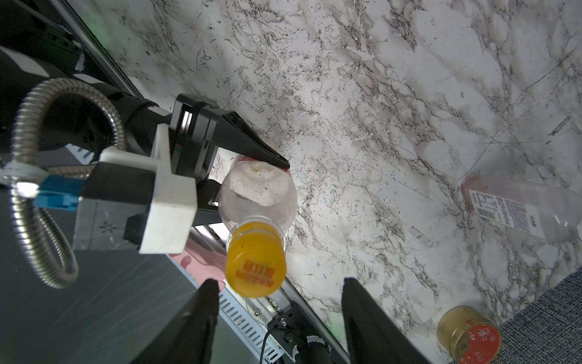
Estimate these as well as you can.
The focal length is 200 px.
1. For alignment with the orange cap @ x=255, y=271, is a rightward move of the end effector required? Yes or no?
No.
2. please estimate depth for the orange cap @ x=255, y=271
The depth is 92mm.
